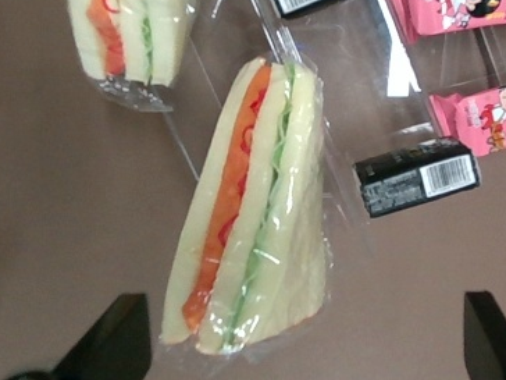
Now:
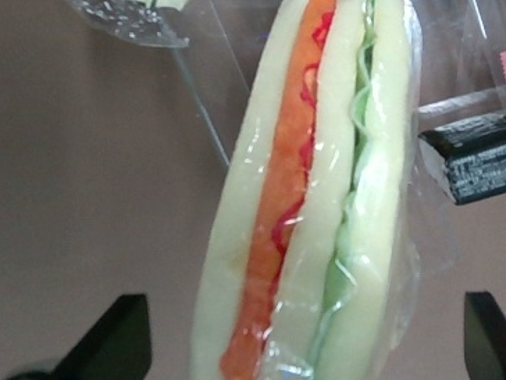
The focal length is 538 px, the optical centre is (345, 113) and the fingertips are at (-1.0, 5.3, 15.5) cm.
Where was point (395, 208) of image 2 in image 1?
[295, 220]
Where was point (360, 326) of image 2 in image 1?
[266, 289]
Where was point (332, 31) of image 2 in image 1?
[265, 102]
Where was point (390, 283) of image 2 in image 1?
[289, 265]
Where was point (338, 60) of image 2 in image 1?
[267, 122]
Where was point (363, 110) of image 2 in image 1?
[279, 156]
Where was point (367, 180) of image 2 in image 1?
[277, 202]
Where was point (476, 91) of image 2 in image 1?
[413, 126]
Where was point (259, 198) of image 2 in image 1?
[211, 212]
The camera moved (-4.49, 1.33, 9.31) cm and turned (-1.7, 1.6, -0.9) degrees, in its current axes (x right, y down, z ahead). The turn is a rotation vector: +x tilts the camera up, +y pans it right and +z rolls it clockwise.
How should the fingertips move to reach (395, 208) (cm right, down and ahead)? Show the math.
Match in image 1: (295, 220)
Lens distortion: small
Without the rotation = (295, 220) rotated by (1.7, -1.6, 0.9) degrees = (279, 203)
Disparity in x = 279 − 395 = -116 px
Pixels from centre = 279 − 345 = -66 px
Depth = (focal length × move right − pixels from centre × move ahead) / disparity = (538 × (-4.49) − (-66) × 9.31) / (-116) = (-2415.62 − (-614.46)) / (-116) = -1801.16 / (-116) = 15.5 cm
Right of the camera = (x − centre x) × depth / focal length = (395 − 345) × 15.5 / 538 = 1.4 cm
Down from the camera = (y − centre y) × depth / focal length = (208 − 113) × 15.5 / 538 = 2.7 cm
Offset = (right, down, depth) − fingertips = (1.4, 2.7, 15.5) − (-1.0, 5.3, 15.5) = (2.4, -2.6, 0.0) cm
If I closed now, would that point be between the fingertips? no
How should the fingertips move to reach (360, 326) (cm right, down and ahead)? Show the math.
Match in image 1: (266, 289)
Lens distortion: small
Without the rotation = (266, 289) rotated by (1.7, -1.6, 0.9) degrees = (249, 271)
Disparity in x = 249 − 360 = -111 px
Pixels from centre = 249 − 345 = -96 px
Depth = (focal length × move right − pixels from centre × move ahead) / disparity = (538 × (-4.49) − (-96) × 9.31) / (-111) = (-2415.62 − (-893.76)) / (-111) = -1521.86 / (-111) = 13.7 cm
Right of the camera = (x − centre x) × depth / focal length = (360 − 345) × 13.7 / 538 = 0.4 cm
Down from the camera = (y − centre y) × depth / focal length = (326 − 113) × 13.7 / 538 = 5.4 cm
Offset = (right, down, depth) − fingertips = (0.4, 5.4, 13.7) − (-1.0, 5.3, 15.5) = (1.4, 0.1, -1.8) cm
If I closed now, would that point be between the fingertips? yes
